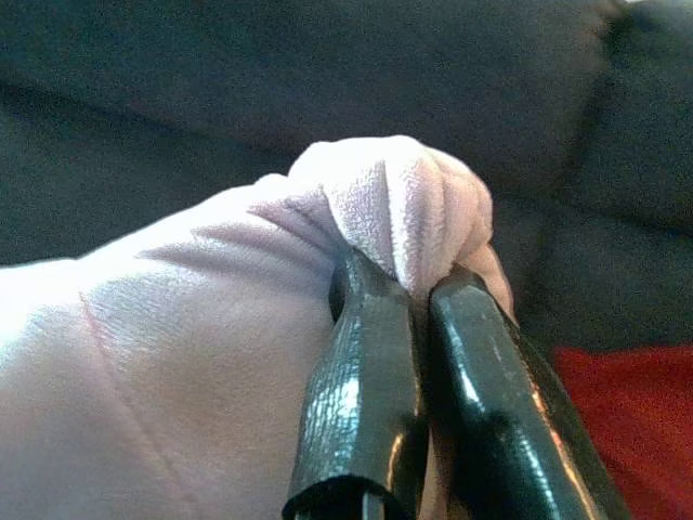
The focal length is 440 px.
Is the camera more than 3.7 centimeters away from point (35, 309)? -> yes
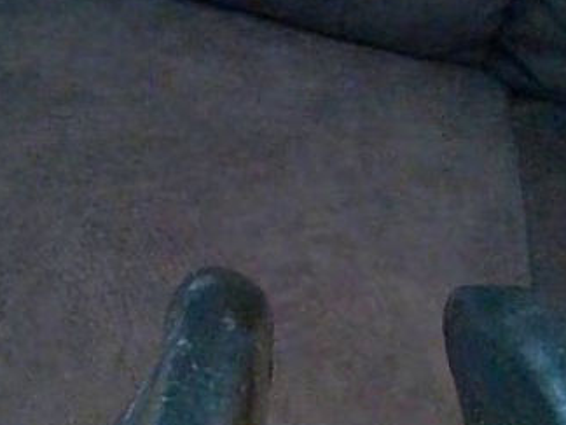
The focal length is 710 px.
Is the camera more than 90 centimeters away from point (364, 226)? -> no
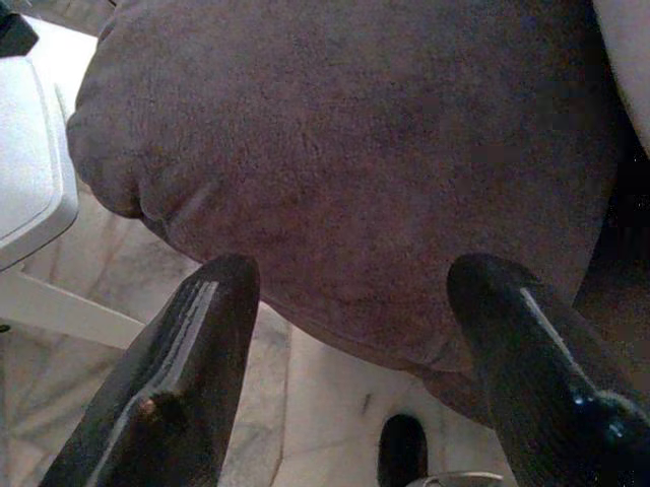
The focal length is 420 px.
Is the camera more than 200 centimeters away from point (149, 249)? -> no
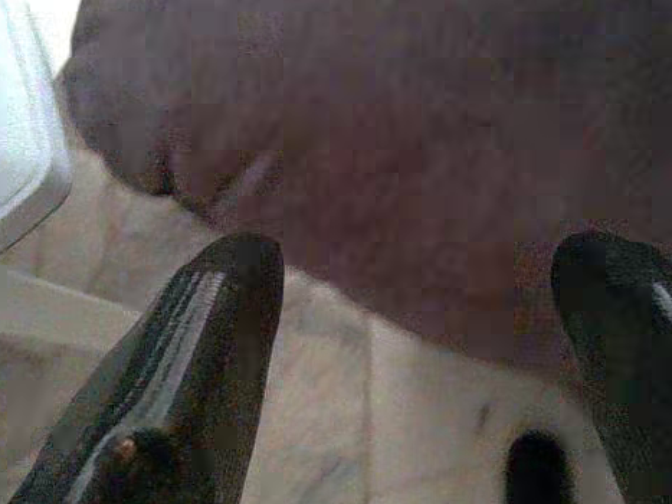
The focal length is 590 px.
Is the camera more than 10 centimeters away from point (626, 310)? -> no
